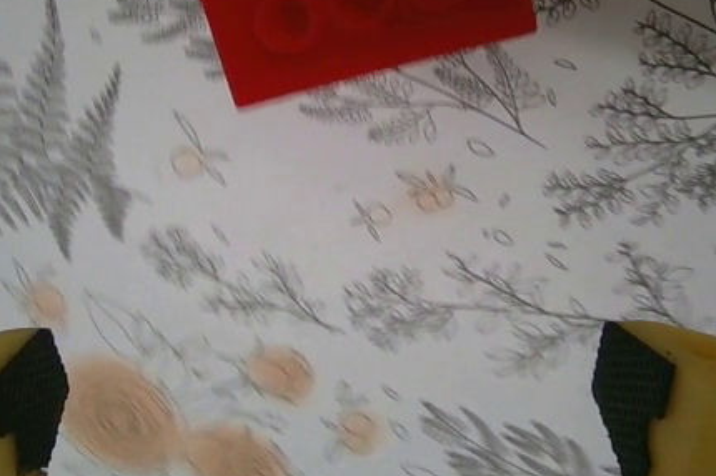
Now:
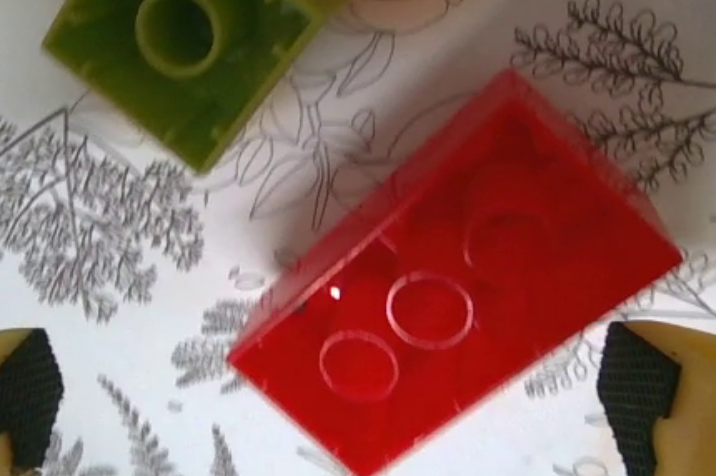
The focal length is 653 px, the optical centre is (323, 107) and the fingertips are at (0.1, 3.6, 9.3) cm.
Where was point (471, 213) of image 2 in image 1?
out of view
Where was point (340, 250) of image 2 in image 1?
out of view
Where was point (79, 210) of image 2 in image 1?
out of view
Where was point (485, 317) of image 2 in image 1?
[391, 19]
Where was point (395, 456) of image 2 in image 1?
[272, 100]
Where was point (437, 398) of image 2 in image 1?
[326, 67]
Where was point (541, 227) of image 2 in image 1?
out of view
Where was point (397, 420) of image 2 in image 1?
[289, 73]
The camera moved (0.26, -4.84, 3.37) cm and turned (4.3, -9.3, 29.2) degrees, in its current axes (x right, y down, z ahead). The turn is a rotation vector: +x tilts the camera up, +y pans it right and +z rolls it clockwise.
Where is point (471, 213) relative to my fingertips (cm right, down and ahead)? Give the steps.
In image 1: out of view, so can't triangulate
Depth ≈ 9.0 cm
Right of the camera = (x - centre x) · depth / focal length = (471 - 323) · 9.0 / 653 = 2.0 cm
Down from the camera = (y - centre y) · depth / focal length = (213 - 107) · 9.0 / 653 = 1.5 cm
Offset = (right, down, depth) - fingertips = (2.0, 1.5, 9.0) - (0.1, 3.6, 9.3) = (1.9, -2.1, -0.3) cm
Between the fingers? no
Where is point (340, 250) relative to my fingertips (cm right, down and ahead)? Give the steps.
In image 1: out of view, so can't triangulate
Depth ≈ 10.0 cm
Right of the camera = (x - centre x) · depth / focal length = (340 - 323) · 10.0 / 653 = 0.3 cm
Down from the camera = (y - centre y) · depth / focal length = (250 - 107) · 10.0 / 653 = 2.2 cm
Offset = (right, down, depth) - fingertips = (0.3, 2.2, 10.0) - (0.1, 3.6, 9.3) = (0.2, -1.4, 0.7) cm
Between the fingers? maybe
